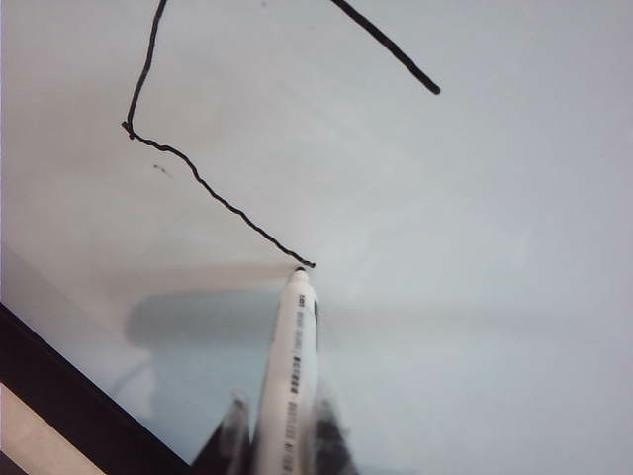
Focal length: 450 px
distance from camera to the rectangle at [227, 148]:
18 cm
viewer distance to the surface at [59, 110]:
21 cm
the surface at [346, 250] z-depth:
17 cm
the surface at [491, 36] depth:
12 cm
the surface at [412, 321] depth estimate:
17 cm
